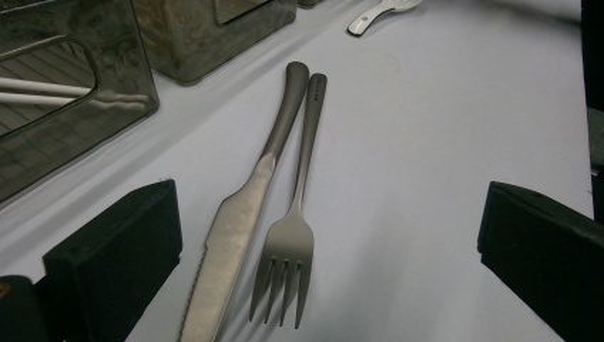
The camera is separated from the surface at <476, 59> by 29.2 centimeters.
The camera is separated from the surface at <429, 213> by 17.2 centimeters.
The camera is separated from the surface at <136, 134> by 18.8 centimeters.
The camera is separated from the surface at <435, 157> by 20.0 centimeters.
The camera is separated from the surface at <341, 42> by 28.7 centimeters.
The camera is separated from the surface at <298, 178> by 17.5 centimeters.
